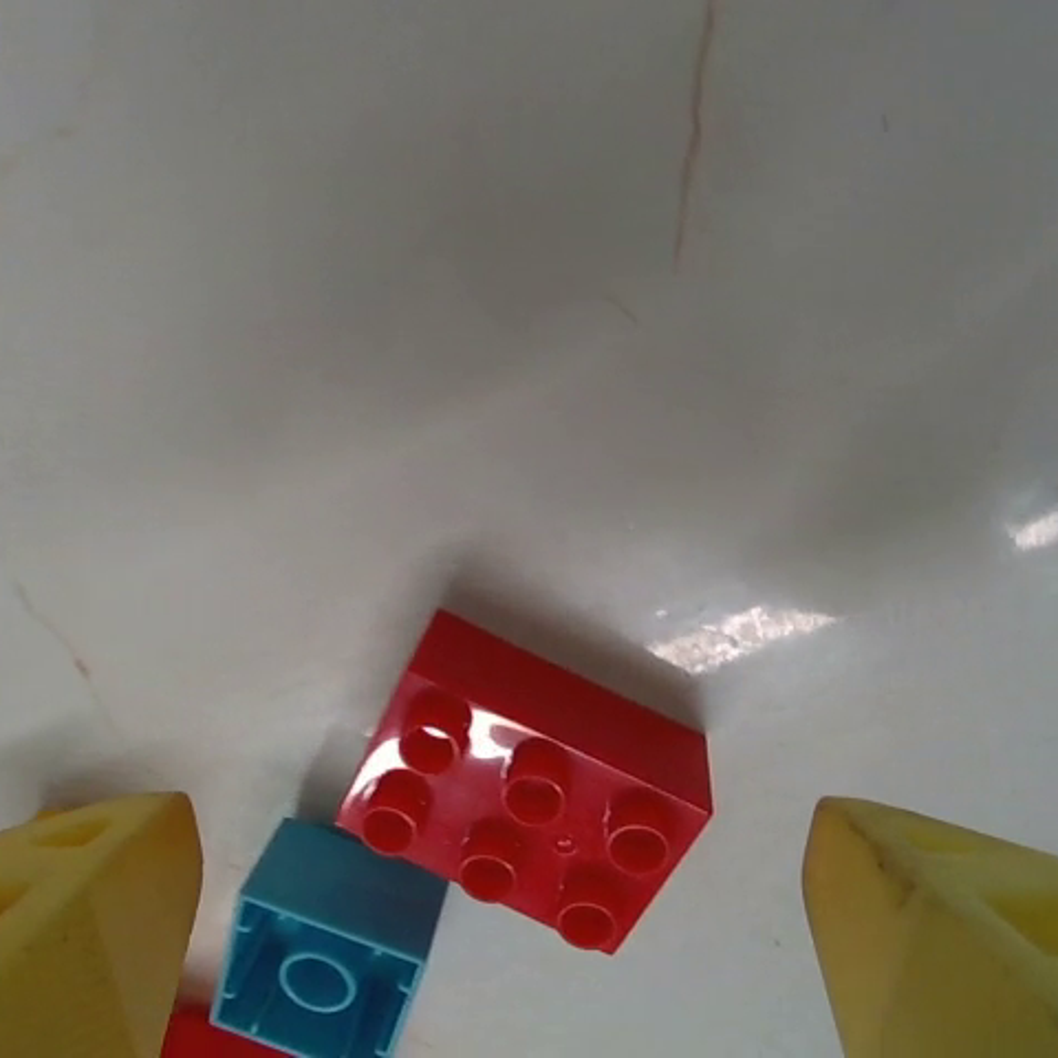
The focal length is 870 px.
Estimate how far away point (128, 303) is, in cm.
12.9
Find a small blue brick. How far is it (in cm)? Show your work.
Position in the image: (320, 973)
Edges: (236, 914), (420, 976)
Size in pixels = sqrt((420 - 236)^2 + (976 - 914)^2) = 194 px
True size: about 3.1 cm
Depth = focal length * true size / size in pixels = 870 * 3.1 / 194 = 13.9 cm
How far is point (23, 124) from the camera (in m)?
0.122
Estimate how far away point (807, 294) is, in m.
0.112
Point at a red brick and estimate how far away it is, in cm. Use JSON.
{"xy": [527, 807], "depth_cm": 12.2}
